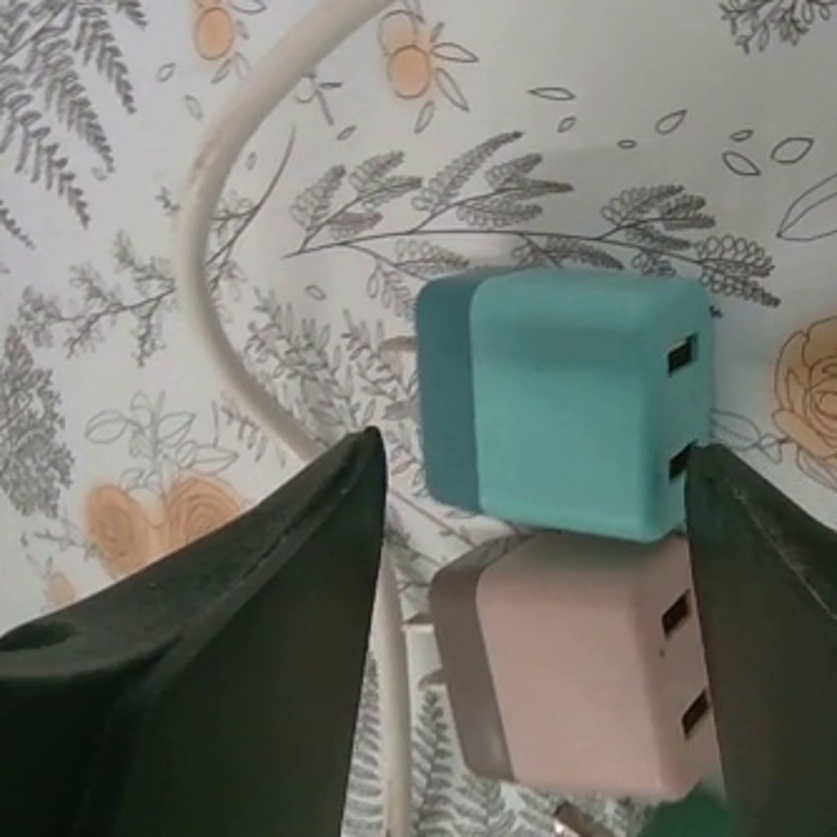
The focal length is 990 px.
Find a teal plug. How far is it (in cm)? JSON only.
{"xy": [567, 382], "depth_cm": 15.4}
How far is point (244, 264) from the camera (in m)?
0.229
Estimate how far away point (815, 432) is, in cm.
16.2
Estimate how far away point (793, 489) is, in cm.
16.6
